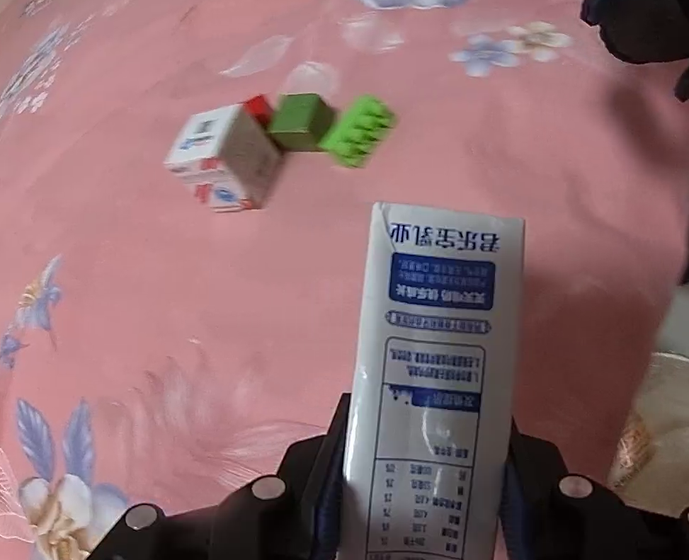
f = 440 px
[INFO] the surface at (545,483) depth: 0.073m
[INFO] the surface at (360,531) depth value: 0.082m
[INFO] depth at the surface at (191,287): 0.268m
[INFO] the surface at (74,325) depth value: 0.292m
